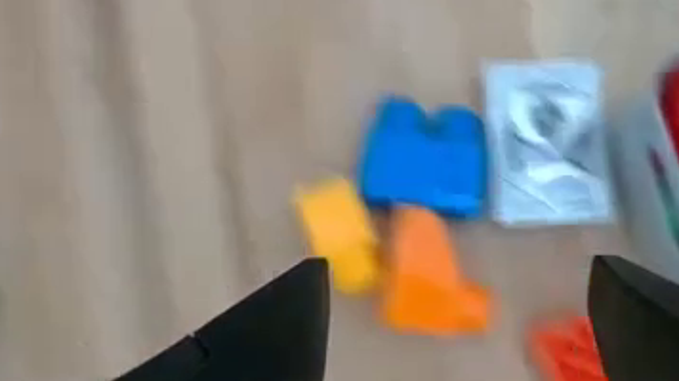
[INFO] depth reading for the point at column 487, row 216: 0.35 m.
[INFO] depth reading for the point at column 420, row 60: 0.36 m.
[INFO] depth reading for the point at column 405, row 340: 0.34 m.
